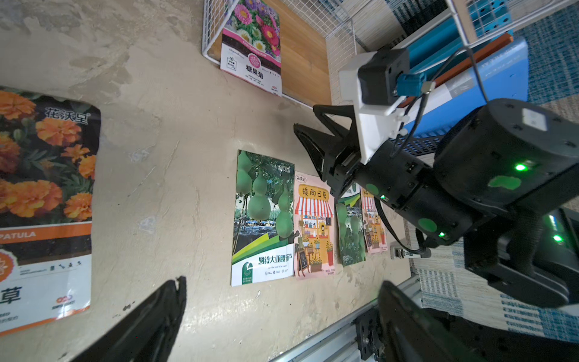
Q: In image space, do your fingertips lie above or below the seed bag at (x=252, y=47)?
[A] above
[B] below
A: [B] below
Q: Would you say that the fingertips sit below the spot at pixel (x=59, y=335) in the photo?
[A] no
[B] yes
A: [A] no
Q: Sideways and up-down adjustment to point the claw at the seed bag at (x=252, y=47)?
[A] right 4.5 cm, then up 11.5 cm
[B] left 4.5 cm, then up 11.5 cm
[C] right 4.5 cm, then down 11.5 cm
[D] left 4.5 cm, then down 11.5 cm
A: [B] left 4.5 cm, then up 11.5 cm
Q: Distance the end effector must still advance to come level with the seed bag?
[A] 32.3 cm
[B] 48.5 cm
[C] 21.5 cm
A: [A] 32.3 cm
